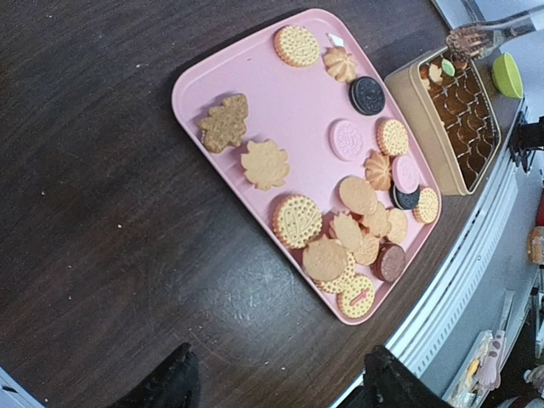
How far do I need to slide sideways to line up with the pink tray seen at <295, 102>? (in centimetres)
right 1.2 cm
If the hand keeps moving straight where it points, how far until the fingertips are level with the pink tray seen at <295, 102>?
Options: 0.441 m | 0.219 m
0.219 m
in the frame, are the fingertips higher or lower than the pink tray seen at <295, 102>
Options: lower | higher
lower
